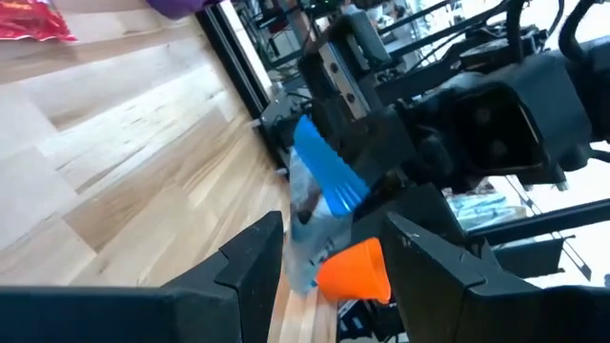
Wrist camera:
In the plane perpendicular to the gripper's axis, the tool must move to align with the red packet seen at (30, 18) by 227 millimeters to the left and 88 millimeters up.
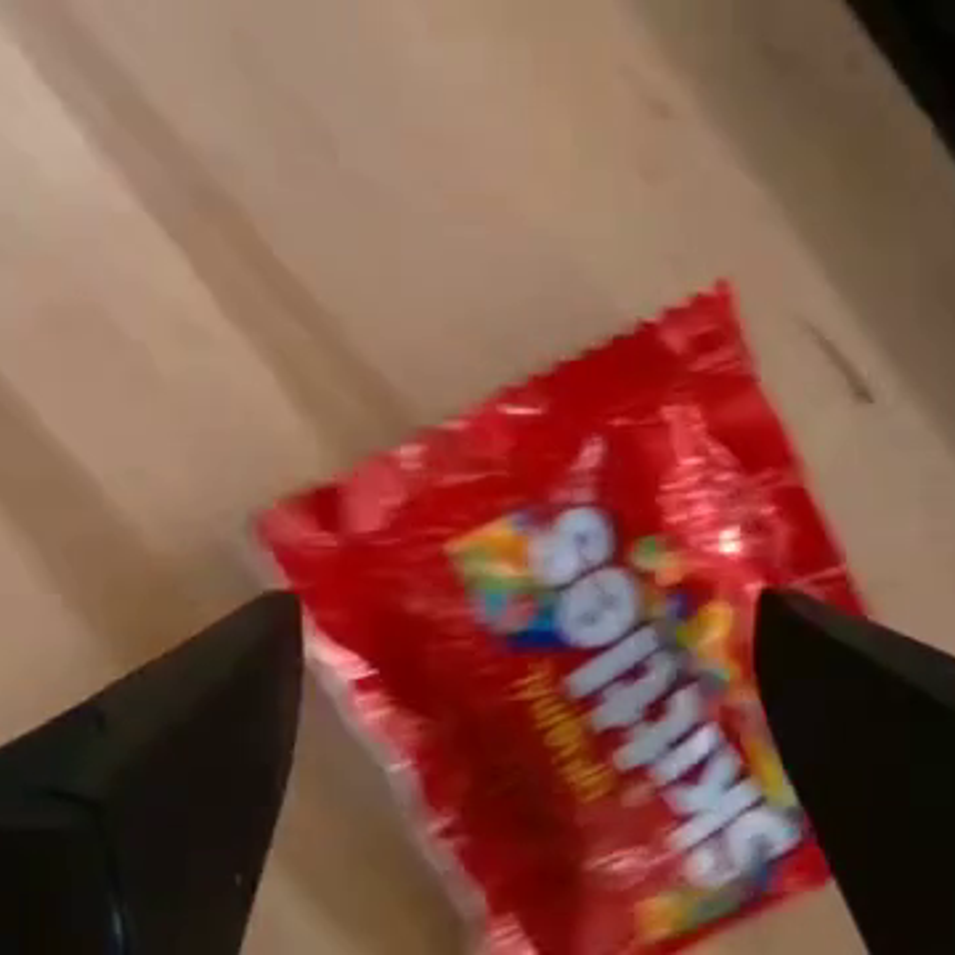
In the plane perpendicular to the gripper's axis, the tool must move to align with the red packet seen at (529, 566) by 1 millimeter to the left and 3 millimeters up.
